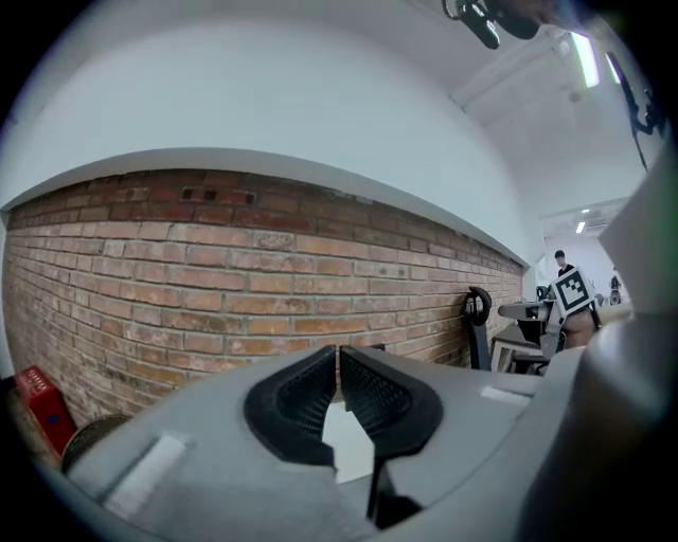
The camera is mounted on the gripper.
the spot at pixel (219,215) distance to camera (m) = 0.37
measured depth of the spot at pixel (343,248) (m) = 0.50
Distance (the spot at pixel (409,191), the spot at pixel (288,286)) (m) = 0.45
